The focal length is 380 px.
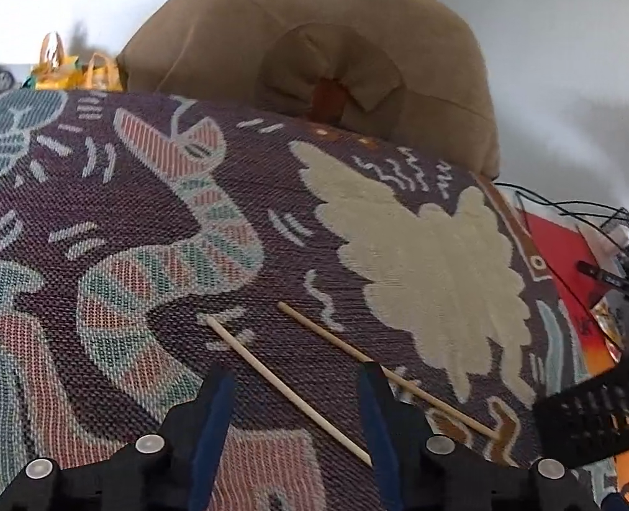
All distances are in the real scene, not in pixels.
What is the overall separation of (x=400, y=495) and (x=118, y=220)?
0.226 metres

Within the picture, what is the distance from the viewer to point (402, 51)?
1.590 feet

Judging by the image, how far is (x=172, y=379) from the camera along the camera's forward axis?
0.601 feet

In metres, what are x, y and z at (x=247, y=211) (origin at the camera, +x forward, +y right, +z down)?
(0.272, -0.048, -0.032)

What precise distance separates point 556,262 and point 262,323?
439mm

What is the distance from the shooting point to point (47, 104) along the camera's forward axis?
252mm

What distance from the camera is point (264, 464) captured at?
17.7 cm

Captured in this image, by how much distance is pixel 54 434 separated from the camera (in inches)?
5.45

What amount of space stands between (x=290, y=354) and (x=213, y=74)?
0.378 meters

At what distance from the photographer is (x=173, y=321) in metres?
0.202

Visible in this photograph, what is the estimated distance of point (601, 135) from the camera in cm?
72.9

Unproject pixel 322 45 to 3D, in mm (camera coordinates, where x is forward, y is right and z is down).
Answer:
(468, 14, -288)

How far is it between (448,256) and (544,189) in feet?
2.553

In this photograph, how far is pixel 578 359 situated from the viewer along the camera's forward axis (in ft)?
1.141

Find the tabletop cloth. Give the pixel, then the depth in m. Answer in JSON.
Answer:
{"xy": [42, 227], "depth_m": 0.196}

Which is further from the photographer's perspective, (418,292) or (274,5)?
(274,5)

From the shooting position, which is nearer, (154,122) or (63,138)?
(63,138)

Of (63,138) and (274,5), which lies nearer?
(63,138)
